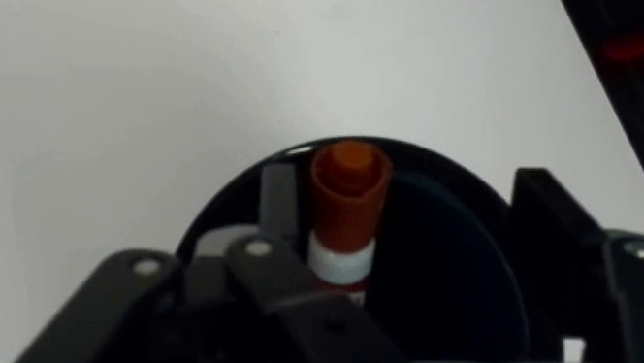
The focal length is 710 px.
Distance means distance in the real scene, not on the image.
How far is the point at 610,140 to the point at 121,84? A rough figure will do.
Approximately 19cm.
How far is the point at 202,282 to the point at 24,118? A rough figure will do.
Approximately 16cm.
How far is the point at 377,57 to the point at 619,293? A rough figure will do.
Approximately 18cm.
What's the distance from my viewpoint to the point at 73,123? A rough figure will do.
Maybe 25cm.
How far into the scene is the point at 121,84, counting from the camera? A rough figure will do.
26cm.
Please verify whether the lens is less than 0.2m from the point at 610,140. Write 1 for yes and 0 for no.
0
